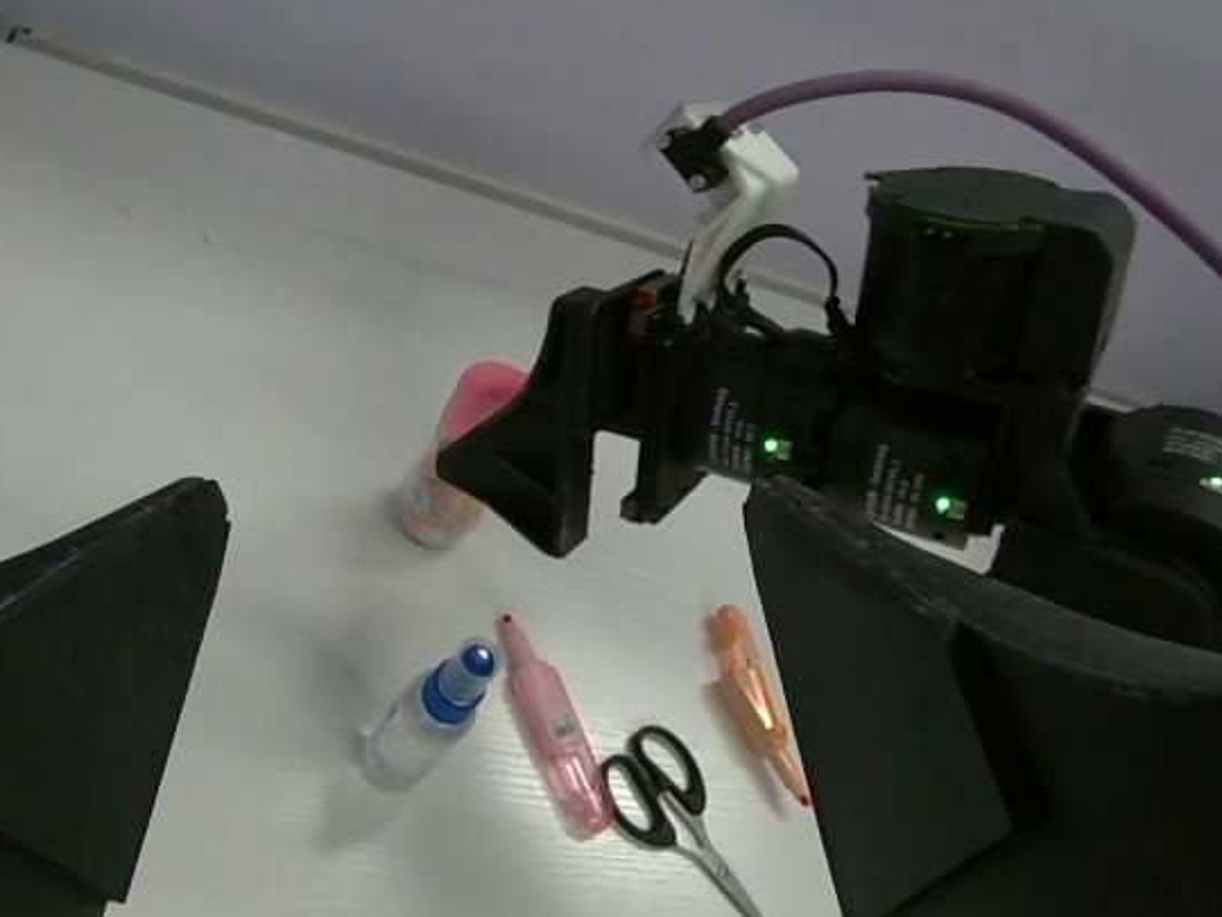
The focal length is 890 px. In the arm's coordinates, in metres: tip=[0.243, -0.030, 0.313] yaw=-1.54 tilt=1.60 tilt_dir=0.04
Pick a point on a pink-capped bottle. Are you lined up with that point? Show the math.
Pink-capped bottle: pixel (437, 512)
Spot straight below the gripper: (250, 890)
Gap right in the picture: about 0.061 m
Gap up in the picture: about 0.178 m
Picture right, in the arm's axes = (cos(yaw), sin(yaw)) = (cos(-1.54), sin(-1.54)) = (0.031, -1.000)
Picture up, in the arm's axes = (-sin(yaw), cos(yaw)) = (1.000, 0.031)
Move = gap right * picture right + gap up * picture up = 0.061 * (0.031, -1.000) + 0.178 * (1.000, 0.031) = (0.180, -0.055) m
Goal = tip + move = (0.243, -0.030) + (0.180, -0.055) = (0.423, -0.085) m
Length of the move = sqrt(0.180^2 + (-0.055)^2) = 0.188 m
Lined up (within 0.02 m)? 0.188 >= 0.02, so no
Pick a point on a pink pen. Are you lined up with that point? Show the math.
Pink pen: pixel (539, 693)
Spot straight below the gripper: (250, 890)
Gap right in the picture: about 0.128 m
Gap up in the picture: about 0.099 m
Picture right, in the arm's axes = (cos(yaw), sin(yaw)) = (cos(-1.54), sin(-1.54)) = (0.031, -1.000)
Picture up, in the arm's axes = (-sin(yaw), cos(yaw)) = (1.000, 0.031)
Move = gap right * picture right + gap up * picture up = 0.128 * (0.031, -1.000) + 0.099 * (1.000, 0.031) = (0.103, -0.125) m
Goal = tip + move = (0.243, -0.030) + (0.103, -0.125) = (0.346, -0.155) m
Length of the move = sqrt(0.103^2 + (-0.125)^2) = 0.162 m
Lined up (within 0.02 m)? 0.162 >= 0.02, so no
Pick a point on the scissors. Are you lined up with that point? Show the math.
Scissors: pixel (675, 804)
Spot straight below the gripper: (250, 890)
Gap right in the picture: about 0.207 m
Gap up in the picture: about 0.055 m
Picture right, in the arm's axes = (cos(yaw), sin(yaw)) = (cos(-1.54), sin(-1.54)) = (0.031, -1.000)
Picture up, in the arm's axes = (-sin(yaw), cos(yaw)) = (1.000, 0.031)
Move = gap right * picture right + gap up * picture up = 0.207 * (0.031, -1.000) + 0.055 * (1.000, 0.031) = (0.061, -0.205) m
Goal = tip + move = (0.243, -0.030) + (0.061, -0.205) = (0.304, -0.235) m
Length of the move = sqrt(0.061^2 + (-0.205)^2) = 0.214 m
Lined up (within 0.02 m)? 0.214 >= 0.02, so no
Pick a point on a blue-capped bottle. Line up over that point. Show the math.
Blue-capped bottle: pixel (433, 714)
Spot straight below the gripper: (250, 890)
Gap right in the picture: about 0.051 m
Gap up in the picture: about 0.050 m
Picture right, in the arm's axes = (cos(yaw), sin(yaw)) = (cos(-1.54), sin(-1.54)) = (0.031, -1.000)
Picture up, in the arm's axes = (-sin(yaw), cos(yaw)) = (1.000, 0.031)
Move = gap right * picture right + gap up * picture up = 0.051 * (0.031, -1.000) + 0.050 * (1.000, 0.031) = (0.052, -0.049) m
Goal = tip + move = (0.243, -0.030) + (0.052, -0.049) = (0.295, -0.079) m
Length of the move = sqrt(0.052^2 + (-0.049)^2) = 0.071 m
Lined up before the move (within 0.02 m)? 0.071 >= 0.02, so no
